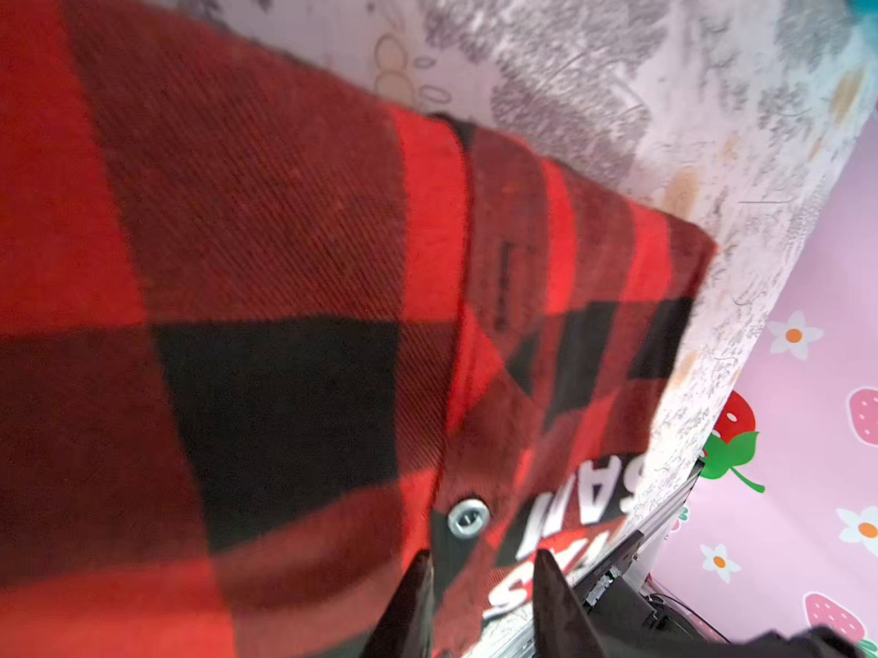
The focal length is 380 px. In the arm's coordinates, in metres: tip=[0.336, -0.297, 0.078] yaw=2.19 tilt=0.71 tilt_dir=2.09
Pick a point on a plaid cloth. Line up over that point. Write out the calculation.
Plaid cloth: pixel (312, 319)
Spot straight below the gripper: (445, 522)
Gap right in the image ≈ -0.020 m
Gap up in the image ≈ 0.062 m
Image right, in the arm's axes = (cos(yaw), sin(yaw)) = (cos(2.19), sin(2.19)) = (-0.580, 0.814)
Image up, in the arm's axes = (-sin(yaw), cos(yaw)) = (-0.814, -0.580)
Move = gap right × image right + gap up × image up = -0.020 × (-0.580, 0.814) + 0.062 × (-0.814, -0.580) = (-0.039, -0.052) m
Target = tip + move = (0.336, -0.297) + (-0.039, -0.052) = (0.297, -0.349) m
Length of the move = √((-0.039)² + (-0.052)²) = 0.065 m
Lined up before moving (within 0.02 m)? 0.065 ≥ 0.02, so no
